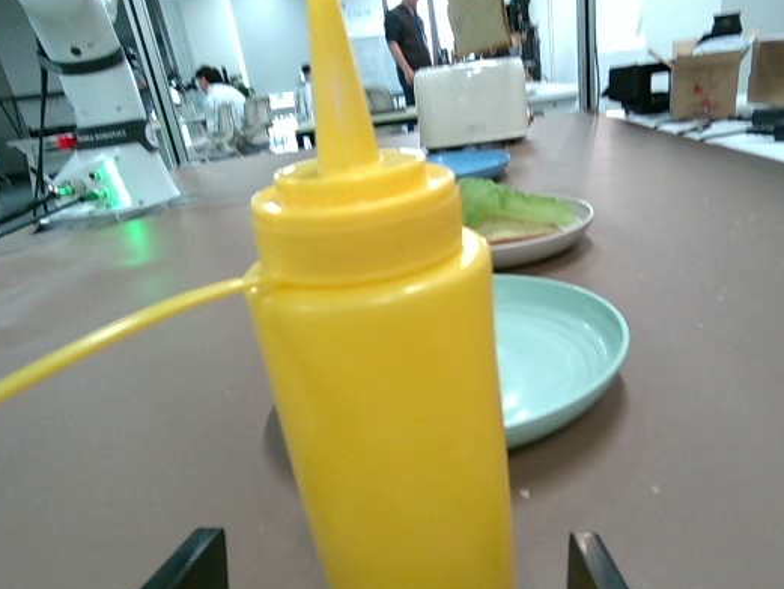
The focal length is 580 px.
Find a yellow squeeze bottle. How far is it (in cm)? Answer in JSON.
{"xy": [369, 300], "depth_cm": 9.3}
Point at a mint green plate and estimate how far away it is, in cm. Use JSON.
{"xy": [560, 336], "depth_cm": 35.3}
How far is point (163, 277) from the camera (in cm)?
61.5
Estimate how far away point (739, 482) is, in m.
0.233
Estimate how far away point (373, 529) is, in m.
0.115
